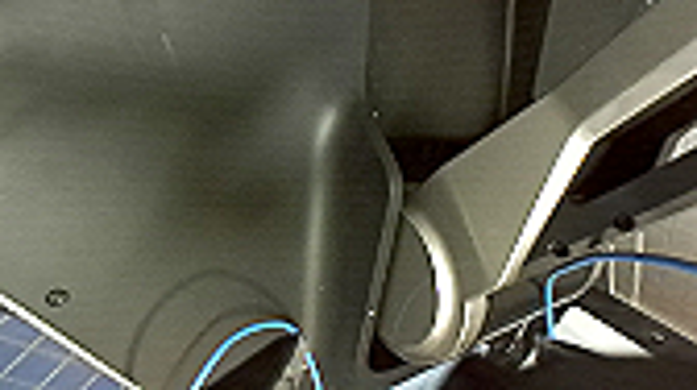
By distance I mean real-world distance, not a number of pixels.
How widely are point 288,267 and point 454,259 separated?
0.110m

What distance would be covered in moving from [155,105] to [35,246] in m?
0.087

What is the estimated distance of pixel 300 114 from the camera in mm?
227

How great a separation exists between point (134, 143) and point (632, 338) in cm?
105.0

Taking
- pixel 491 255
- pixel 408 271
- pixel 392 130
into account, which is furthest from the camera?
pixel 392 130

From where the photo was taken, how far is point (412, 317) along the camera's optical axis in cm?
24.4

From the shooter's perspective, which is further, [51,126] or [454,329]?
[454,329]

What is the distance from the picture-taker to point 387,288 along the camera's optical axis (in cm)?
26.2

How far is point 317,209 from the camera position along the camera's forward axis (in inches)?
9.83

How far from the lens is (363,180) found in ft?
0.769

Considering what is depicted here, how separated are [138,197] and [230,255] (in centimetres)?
6.3

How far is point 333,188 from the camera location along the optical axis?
24.4 centimetres

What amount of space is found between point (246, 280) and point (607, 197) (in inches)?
8.00

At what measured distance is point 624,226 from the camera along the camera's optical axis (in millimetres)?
167

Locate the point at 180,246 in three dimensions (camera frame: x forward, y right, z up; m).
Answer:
(0.211, -0.093, -0.024)

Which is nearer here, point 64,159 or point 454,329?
point 64,159

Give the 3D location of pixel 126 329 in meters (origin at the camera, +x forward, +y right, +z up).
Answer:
(0.207, -0.122, -0.070)

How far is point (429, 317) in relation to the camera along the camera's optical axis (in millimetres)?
229

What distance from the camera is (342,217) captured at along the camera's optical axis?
0.247 m

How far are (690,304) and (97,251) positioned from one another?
83.07 inches

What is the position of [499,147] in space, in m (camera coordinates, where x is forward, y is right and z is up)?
(0.194, 0.082, 0.031)

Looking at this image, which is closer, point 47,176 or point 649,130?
point 47,176

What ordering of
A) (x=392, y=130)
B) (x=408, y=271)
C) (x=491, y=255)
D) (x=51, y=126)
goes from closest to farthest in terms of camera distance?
(x=51, y=126) → (x=491, y=255) → (x=408, y=271) → (x=392, y=130)
